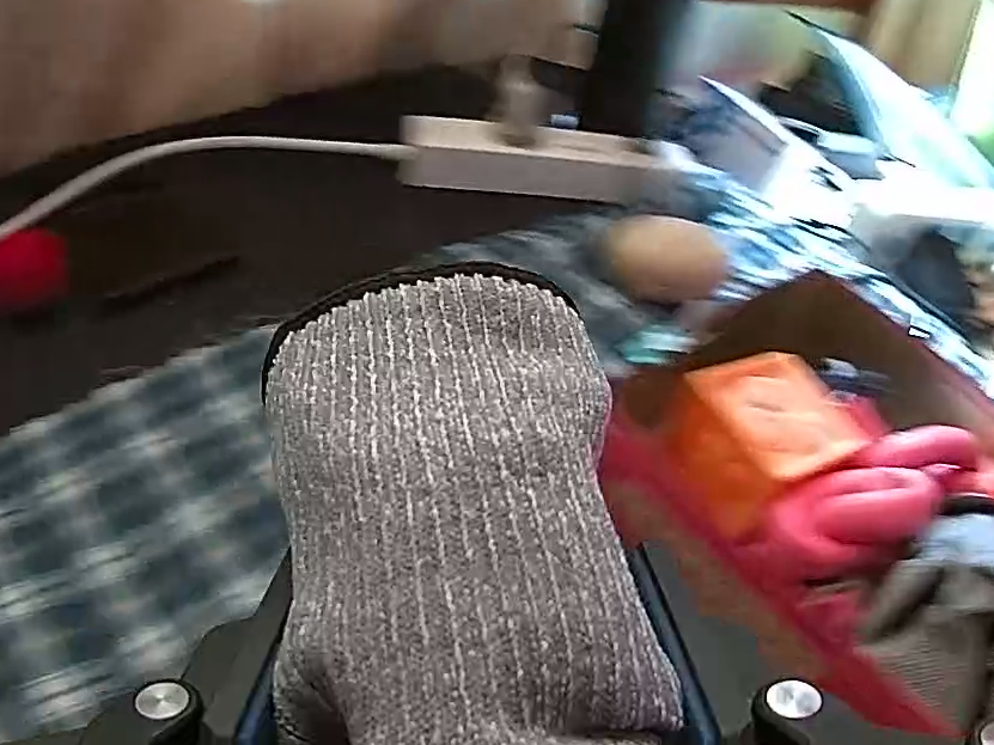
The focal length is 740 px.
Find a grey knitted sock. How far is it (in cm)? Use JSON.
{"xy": [459, 603], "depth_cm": 8.2}
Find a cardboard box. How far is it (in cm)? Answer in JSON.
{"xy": [818, 316], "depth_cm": 34.0}
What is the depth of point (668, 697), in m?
0.077
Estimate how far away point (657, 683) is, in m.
0.078
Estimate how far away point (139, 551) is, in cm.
23.3
